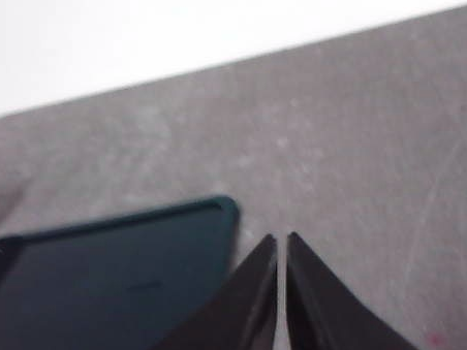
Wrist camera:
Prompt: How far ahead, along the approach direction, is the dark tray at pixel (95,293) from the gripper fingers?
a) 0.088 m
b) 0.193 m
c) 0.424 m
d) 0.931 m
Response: b

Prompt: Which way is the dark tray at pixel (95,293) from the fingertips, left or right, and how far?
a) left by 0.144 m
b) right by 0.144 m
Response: a

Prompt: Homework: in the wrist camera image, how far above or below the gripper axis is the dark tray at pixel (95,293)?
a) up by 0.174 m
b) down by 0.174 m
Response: b

